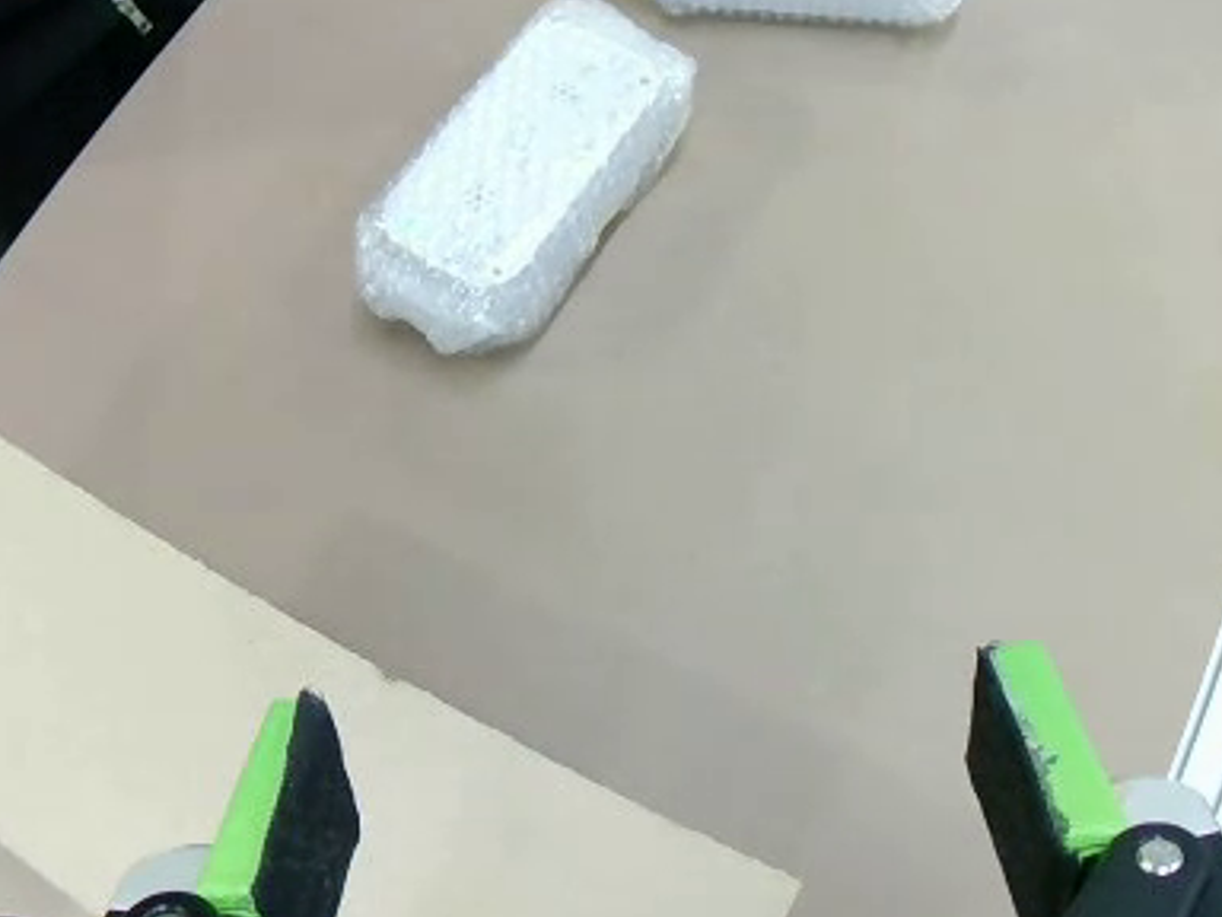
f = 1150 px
Where the cardboard box seen at (x=36, y=692) is the reference, is the whitish bubble-wrapped block seen at (x=472, y=246) right or left of it in the photo?
right
Would the robot find the whitish bubble-wrapped block seen at (x=472, y=246) narrow enough for its fingers, which open to 4.2 cm? True or false?
false
Using the cardboard box seen at (x=36, y=692) as the anchor, which vertical direction in the image is the whitish bubble-wrapped block seen at (x=472, y=246)? Answer up or down.
up
